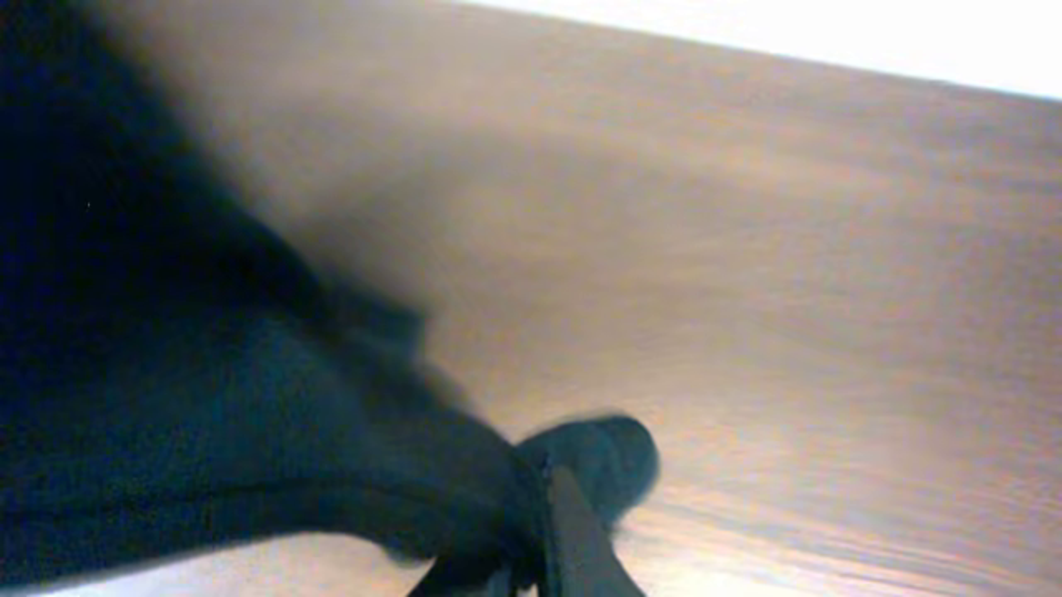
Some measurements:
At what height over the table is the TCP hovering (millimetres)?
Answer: 263 millimeters
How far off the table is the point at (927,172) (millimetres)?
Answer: 0 millimeters
